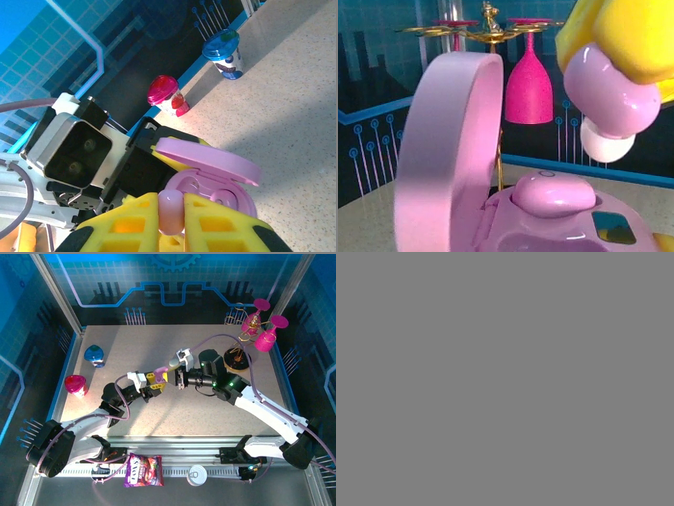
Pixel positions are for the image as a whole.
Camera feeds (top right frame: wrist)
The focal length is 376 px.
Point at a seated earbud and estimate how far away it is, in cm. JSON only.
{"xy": [553, 193], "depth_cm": 8.5}
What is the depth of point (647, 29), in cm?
7.0
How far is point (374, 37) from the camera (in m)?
0.69
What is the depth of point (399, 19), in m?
0.74
